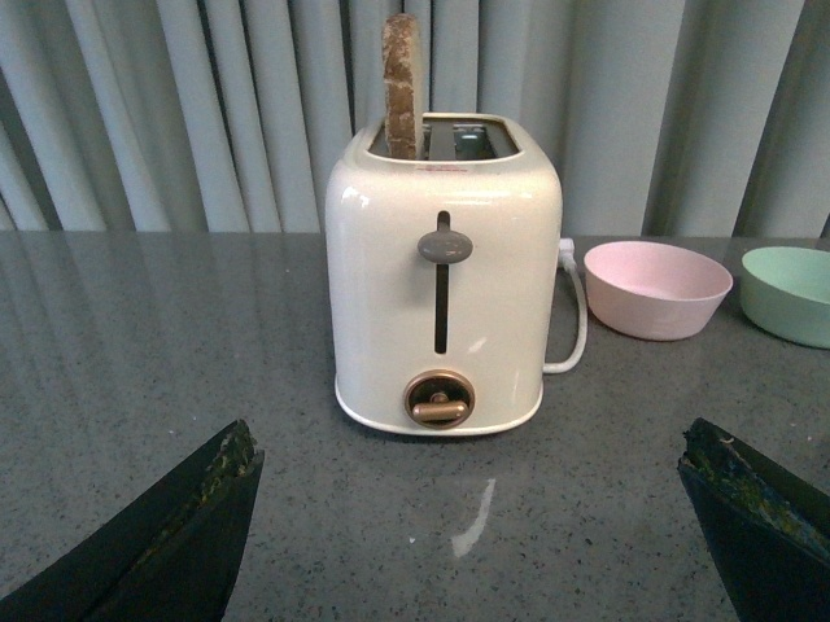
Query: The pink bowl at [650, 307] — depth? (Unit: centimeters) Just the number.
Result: 39.3
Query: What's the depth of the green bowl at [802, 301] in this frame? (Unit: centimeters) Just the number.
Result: 38.9
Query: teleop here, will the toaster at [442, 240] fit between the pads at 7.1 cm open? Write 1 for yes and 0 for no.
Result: 0
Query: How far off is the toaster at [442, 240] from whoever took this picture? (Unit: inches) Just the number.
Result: 8.8
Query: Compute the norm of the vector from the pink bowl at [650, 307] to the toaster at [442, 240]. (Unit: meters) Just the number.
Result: 0.240
